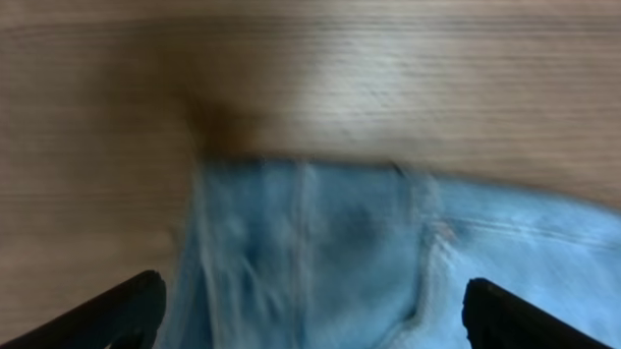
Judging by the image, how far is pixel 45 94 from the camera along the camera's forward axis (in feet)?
0.447

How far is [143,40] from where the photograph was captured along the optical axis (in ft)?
0.435

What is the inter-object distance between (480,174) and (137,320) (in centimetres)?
14.7

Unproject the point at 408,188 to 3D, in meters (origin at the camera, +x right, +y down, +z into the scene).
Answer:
(0.046, 0.007, 0.154)

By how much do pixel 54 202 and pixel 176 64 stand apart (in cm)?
8.4

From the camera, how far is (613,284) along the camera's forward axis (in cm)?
17.4

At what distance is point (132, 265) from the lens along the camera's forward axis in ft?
0.517

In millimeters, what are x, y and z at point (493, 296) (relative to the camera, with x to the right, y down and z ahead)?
(46, 30, 81)

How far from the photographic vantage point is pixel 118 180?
147 millimetres

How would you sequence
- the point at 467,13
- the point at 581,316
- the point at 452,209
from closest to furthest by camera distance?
1. the point at 467,13
2. the point at 452,209
3. the point at 581,316

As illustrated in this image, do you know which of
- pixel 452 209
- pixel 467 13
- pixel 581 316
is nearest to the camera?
pixel 467 13

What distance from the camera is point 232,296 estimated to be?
0.540 ft

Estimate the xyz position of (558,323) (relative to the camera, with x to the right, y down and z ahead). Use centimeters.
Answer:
(5.1, 3.0, 6.6)

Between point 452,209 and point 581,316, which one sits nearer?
point 452,209

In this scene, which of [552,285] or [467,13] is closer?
[467,13]

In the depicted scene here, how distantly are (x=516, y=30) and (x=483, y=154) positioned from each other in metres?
0.055

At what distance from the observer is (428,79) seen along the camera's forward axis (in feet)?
0.466

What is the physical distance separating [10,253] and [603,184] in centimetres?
28.4

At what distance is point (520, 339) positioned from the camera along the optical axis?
7.0 cm

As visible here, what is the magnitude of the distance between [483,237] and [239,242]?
120mm

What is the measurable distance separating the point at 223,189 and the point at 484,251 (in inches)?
5.20

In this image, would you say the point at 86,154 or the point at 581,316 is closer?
the point at 86,154

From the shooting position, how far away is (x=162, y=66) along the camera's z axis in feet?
0.445
